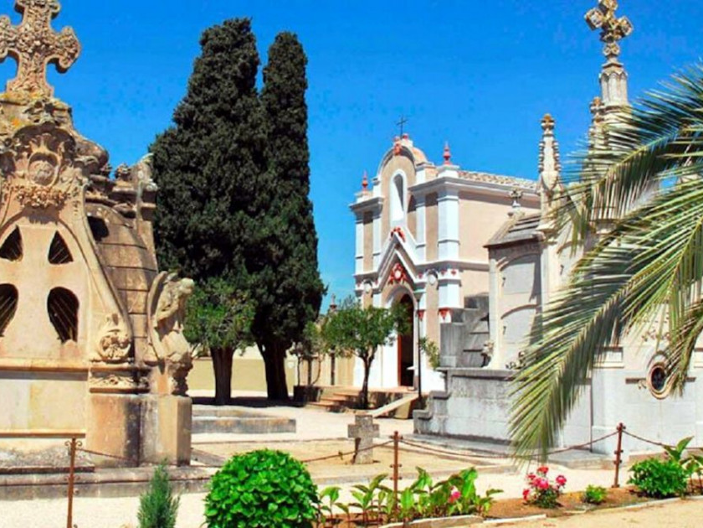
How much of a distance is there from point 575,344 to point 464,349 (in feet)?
52.1

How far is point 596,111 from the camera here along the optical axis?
16714 mm

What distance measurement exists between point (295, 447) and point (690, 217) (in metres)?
13.6

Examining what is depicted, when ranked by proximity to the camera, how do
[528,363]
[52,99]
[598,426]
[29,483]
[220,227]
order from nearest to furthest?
[528,363] → [29,483] → [52,99] → [598,426] → [220,227]

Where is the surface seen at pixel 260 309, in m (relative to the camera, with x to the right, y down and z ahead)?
(-3.22, 1.61, 31.35)

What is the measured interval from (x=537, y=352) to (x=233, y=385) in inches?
1713

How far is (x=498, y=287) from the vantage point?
21.1m

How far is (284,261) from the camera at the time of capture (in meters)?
31.8

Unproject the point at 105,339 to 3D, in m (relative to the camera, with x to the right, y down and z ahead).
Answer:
(-2.72, 0.83, 9.69)

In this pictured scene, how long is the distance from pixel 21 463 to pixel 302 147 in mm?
26116

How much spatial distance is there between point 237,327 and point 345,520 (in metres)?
20.5

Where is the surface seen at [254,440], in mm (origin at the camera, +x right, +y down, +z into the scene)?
(-2109, 3809, 19133)

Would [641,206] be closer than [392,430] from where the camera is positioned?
Yes

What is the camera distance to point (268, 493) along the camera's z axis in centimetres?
707

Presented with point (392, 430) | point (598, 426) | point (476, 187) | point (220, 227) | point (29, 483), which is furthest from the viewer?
point (476, 187)

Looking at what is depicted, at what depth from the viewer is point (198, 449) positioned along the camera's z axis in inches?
635

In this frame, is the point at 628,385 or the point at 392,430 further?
the point at 392,430

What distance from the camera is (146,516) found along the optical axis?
20.7 feet

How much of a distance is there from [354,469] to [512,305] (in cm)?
793

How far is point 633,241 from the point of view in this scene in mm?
5500

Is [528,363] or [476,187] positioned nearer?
[528,363]

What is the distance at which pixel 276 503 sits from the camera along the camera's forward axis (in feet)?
23.2

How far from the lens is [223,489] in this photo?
7120 mm
